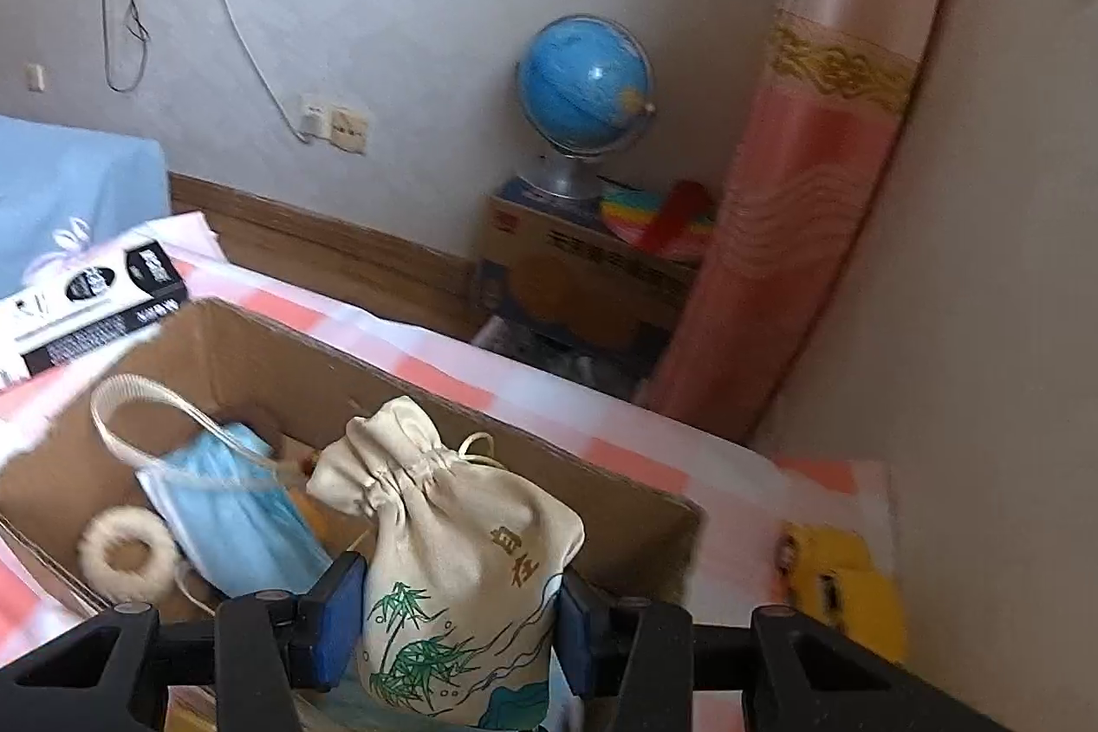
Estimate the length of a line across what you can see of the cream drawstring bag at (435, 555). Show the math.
Physical span ≈ 5.9 cm
Opposite edges: (402, 709), (459, 448)
Span in the image = √((459 - 402)² + (709 - 448)²) = 267 px
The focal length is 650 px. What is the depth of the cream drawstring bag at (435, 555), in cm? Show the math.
Distance from the camera = focal length · physical span / span in the image = 650 · 5.9 / 267 = 14.4 cm
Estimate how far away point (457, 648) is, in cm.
12.6
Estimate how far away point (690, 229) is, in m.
0.89
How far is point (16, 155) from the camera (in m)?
0.70
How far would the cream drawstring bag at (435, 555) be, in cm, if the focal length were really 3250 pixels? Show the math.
Distance from the camera = focal length · physical span / span in the image = 3250 · 5.9 / 267 = 71.8 cm
